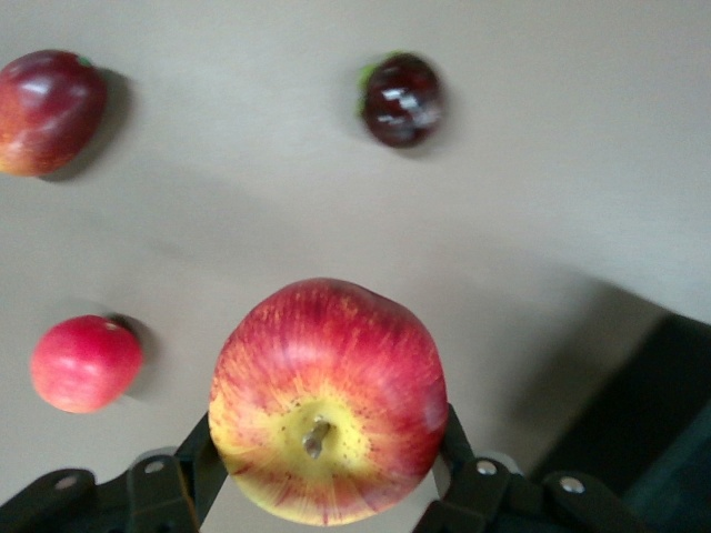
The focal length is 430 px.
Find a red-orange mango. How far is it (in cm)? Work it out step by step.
Position in the image: (46, 112)
Edge pixels: (53, 50), (53, 171)
Size in pixels = 171 - 50 = 121 px
Real size ≈ 9.0 cm
Depth = focal length × real size / size in pixels = 430 × 9.0 / 121 = 32.0 cm
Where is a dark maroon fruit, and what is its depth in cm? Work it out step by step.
Position in the image: (401, 100)
Edge pixels: (371, 133), (434, 70)
Size in pixels = √((434 - 371)² + (133 - 70)²) = 89 px
Real size ≈ 5.6 cm
Depth = focal length × real size / size in pixels = 430 × 5.6 / 89 = 27.1 cm
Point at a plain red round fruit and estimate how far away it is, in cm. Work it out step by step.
Position in the image: (86, 363)
Edge pixels: (65, 320), (107, 404)
Size in pixels = √((107 - 65)² + (404 - 320)²) = 94 px
Real size ≈ 7.7 cm
Depth = focal length × real size / size in pixels = 430 × 7.7 / 94 = 35.2 cm
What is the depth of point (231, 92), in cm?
33.9
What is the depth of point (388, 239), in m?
0.345
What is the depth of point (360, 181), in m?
0.339
